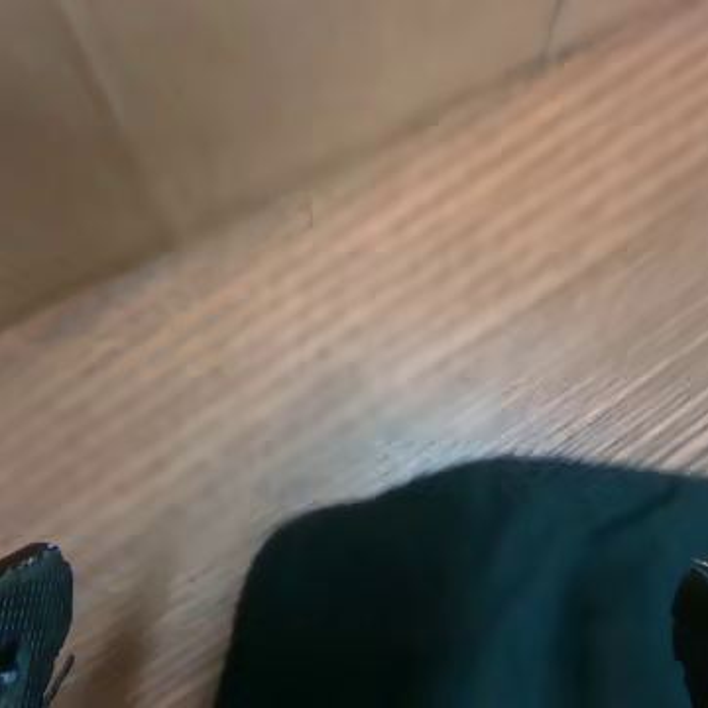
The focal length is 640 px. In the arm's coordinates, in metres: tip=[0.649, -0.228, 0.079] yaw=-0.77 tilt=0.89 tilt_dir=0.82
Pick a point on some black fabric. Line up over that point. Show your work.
Black fabric: pixel (469, 590)
Going straight down, the gripper lands at: (378, 610)
Error right in the image: about 0.022 m
Error up in the image: about 0.005 m
Image right, in the arm's axes = (cos(yaw), sin(yaw)) = (cos(-0.77), sin(-0.77)) = (0.718, -0.696)
Image up, in the arm's axes = (-sin(yaw), cos(yaw)) = (0.696, 0.718)
Move = error right * image right + error up * image up = 0.022 * (0.718, -0.696) + 0.005 * (0.696, 0.718) = (0.019, -0.012) m
Goal = tip + move = (0.649, -0.228) + (0.019, -0.012) = (0.668, -0.240) m
Distance to move = sqrt(0.019^2 + (-0.012)^2) = 0.022 m
Lined up before moving (within 0.02 m)? 0.022 >= 0.02, so no
